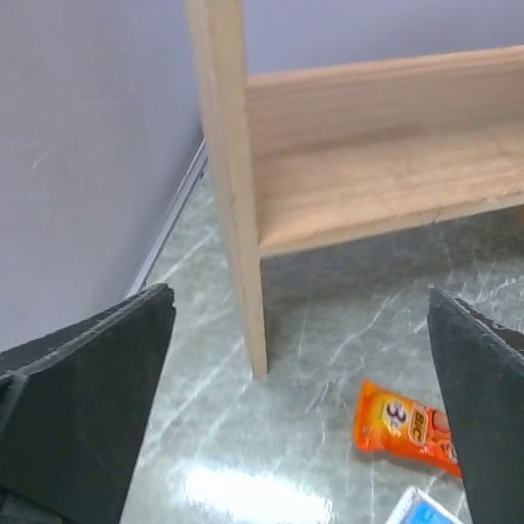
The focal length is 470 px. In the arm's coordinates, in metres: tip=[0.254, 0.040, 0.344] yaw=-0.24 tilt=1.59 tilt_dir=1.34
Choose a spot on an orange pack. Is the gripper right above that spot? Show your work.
Orange pack: pixel (393, 423)
Where the gripper would land: (289, 511)
Gap right in the image ≈ 0.090 m
Gap up in the image ≈ 0.067 m
Image right, in the arm's axes = (cos(yaw), sin(yaw)) = (cos(-0.24), sin(-0.24)) = (0.971, -0.238)
Image up, in the arm's axes = (-sin(yaw), cos(yaw)) = (0.238, 0.971)
Move = gap right * image right + gap up * image up = 0.090 * (0.971, -0.238) + 0.067 * (0.238, 0.971) = (0.103, 0.044) m
Goal = tip + move = (0.254, 0.040) + (0.103, 0.044) = (0.357, 0.084) m
Length of the move = sqrt(0.103^2 + 0.044^2) = 0.112 m
Lined up (within 0.02 m)? 0.112 >= 0.02, so no
